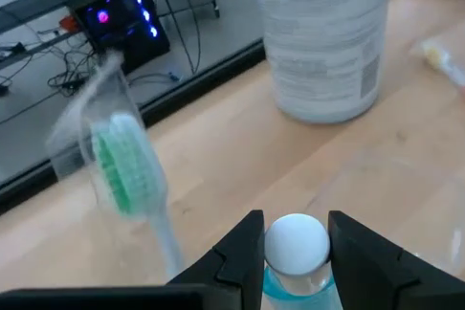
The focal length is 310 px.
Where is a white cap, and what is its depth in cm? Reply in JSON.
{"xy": [298, 246], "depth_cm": 9.7}
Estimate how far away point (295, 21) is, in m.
0.22
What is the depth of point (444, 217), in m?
0.21
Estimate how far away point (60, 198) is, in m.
0.29
